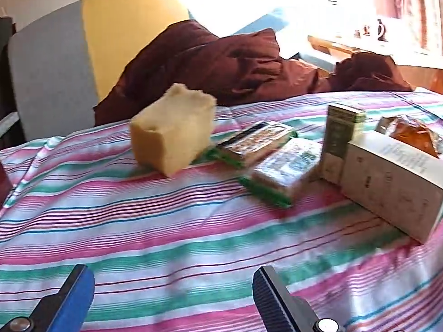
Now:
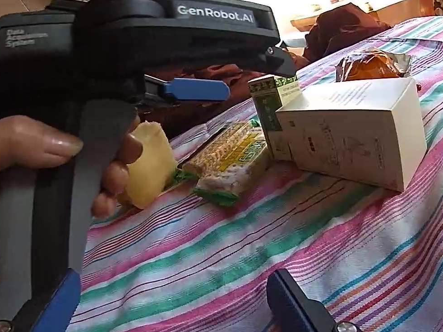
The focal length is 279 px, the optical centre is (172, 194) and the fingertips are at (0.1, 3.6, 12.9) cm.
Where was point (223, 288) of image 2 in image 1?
[292, 287]
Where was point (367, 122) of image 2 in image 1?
[424, 189]
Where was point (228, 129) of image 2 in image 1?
[269, 127]
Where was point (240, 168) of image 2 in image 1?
[293, 174]
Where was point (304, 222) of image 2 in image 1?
[354, 244]
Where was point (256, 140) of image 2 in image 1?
[305, 153]
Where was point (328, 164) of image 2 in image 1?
[374, 202]
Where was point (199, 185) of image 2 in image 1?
[247, 176]
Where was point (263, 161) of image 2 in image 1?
[311, 175]
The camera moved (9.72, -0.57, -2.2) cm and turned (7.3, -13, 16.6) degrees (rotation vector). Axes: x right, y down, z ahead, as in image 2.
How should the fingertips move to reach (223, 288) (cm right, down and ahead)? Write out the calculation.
Same point in image 1: (292, 287)
Lens distortion: too large to triangulate
Depth by eye: about 15.3 cm
Right of the camera: about 3.0 cm
Down from the camera: about 5.5 cm
From the fingertips = (right, down, depth) - fingertips = (3.0, 5.5, 15.3) - (0.1, 3.6, 12.9) = (2.9, 1.9, 2.4) cm
Between the fingers? no
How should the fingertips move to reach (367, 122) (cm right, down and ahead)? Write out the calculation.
Same point in image 1: (424, 189)
Lens distortion: too large to triangulate
Depth by eye: about 11.9 cm
Right of the camera: about 10.5 cm
Down from the camera: about -3.8 cm
From the fingertips = (right, down, depth) - fingertips = (10.5, -3.8, 11.9) - (0.1, 3.6, 12.9) = (10.4, -7.4, -1.0) cm
Between the fingers? no
